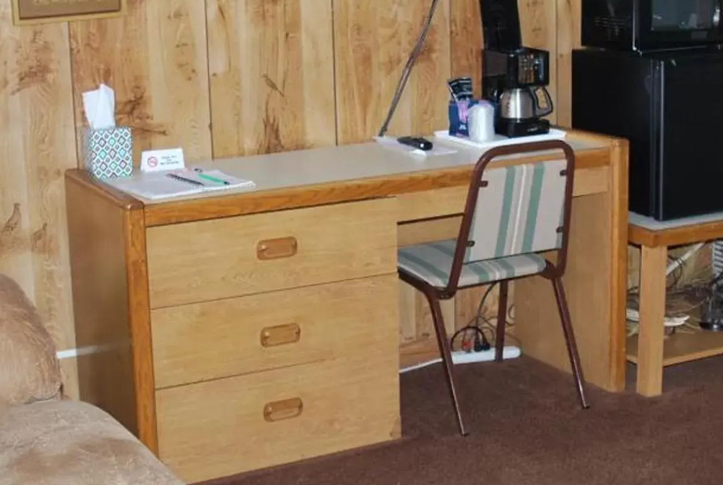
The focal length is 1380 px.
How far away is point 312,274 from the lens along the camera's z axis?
3436 millimetres

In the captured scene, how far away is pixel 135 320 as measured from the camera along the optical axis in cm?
323

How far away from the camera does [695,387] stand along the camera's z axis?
4.02m

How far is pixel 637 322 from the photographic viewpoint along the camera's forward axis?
4.42 metres

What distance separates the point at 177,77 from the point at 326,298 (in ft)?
2.59

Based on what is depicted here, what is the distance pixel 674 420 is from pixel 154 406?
143 centimetres

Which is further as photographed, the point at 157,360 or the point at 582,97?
the point at 582,97

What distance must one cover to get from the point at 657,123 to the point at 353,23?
3.01 feet

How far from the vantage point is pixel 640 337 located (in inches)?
156

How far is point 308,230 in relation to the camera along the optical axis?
3409mm

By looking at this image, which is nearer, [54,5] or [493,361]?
[54,5]

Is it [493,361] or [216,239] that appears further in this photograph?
[493,361]

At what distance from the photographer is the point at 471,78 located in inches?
166

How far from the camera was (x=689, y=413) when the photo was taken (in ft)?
12.5

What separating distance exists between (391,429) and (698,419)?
85 centimetres

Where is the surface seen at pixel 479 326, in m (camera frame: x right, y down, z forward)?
(0.37, 0.27, 4.39)

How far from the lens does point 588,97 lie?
13.8 ft

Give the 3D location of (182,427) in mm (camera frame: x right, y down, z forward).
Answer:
(-433, 448, 3344)

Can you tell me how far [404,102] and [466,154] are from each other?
1.43 feet

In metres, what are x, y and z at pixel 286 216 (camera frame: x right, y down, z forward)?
(-0.18, -0.06, 3.37)

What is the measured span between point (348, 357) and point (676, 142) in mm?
1173
